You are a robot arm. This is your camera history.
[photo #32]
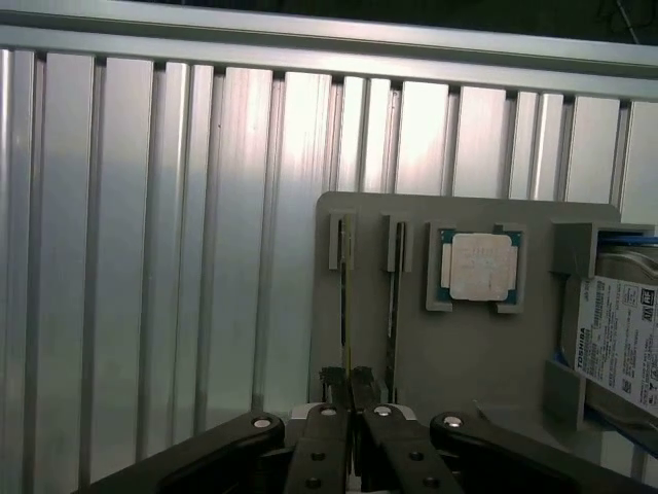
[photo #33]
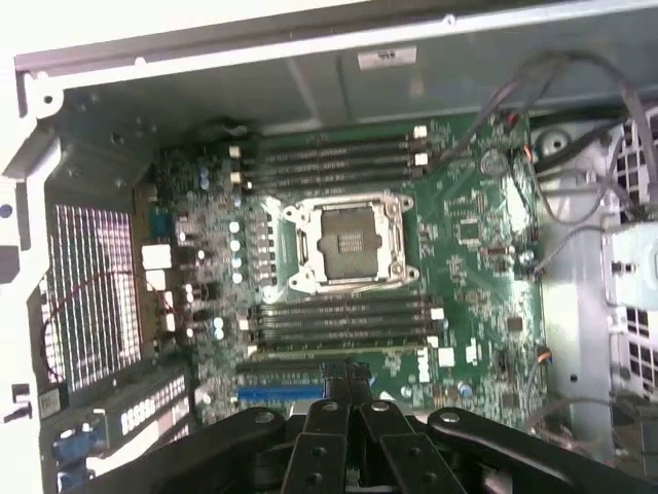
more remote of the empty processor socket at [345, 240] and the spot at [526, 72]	The empty processor socket at [345, 240]
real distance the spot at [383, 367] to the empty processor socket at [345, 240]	105 millimetres
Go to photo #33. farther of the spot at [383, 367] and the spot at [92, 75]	The spot at [383, 367]
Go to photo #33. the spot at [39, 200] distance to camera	210 millimetres
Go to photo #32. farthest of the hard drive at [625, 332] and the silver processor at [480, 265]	The silver processor
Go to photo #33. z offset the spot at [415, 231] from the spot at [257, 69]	105 millimetres
